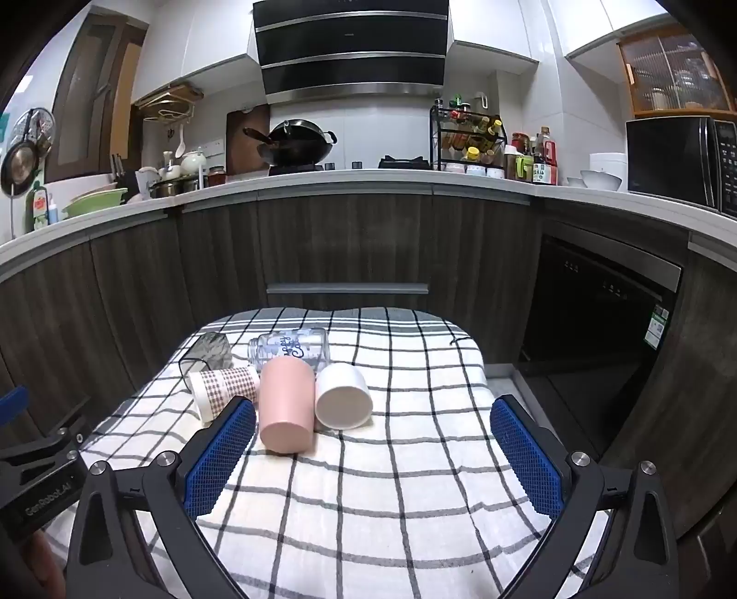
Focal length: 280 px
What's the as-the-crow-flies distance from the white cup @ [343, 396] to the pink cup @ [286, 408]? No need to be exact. around 7 centimeters
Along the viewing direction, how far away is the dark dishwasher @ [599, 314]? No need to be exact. around 56 centimeters
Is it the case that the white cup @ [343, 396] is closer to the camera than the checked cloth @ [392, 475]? no
